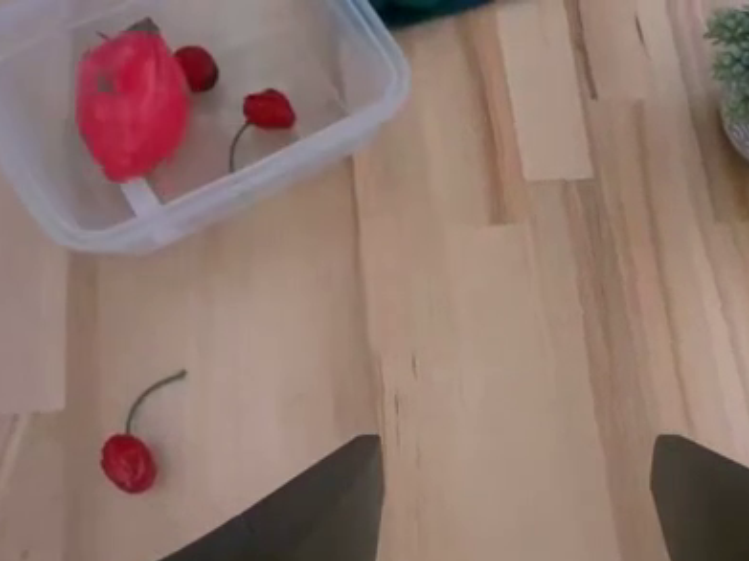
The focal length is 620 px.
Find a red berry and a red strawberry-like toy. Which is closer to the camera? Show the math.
Red berry: pixel (194, 58), depth ~ 31.3 cm
Red strawberry-like toy: pixel (131, 73), depth ~ 27.1 cm
Depths: 27.1 < 31.3
Closer to the camera: red strawberry-like toy
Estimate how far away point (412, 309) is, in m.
0.319
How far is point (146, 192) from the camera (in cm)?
30.7
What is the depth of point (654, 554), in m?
0.312
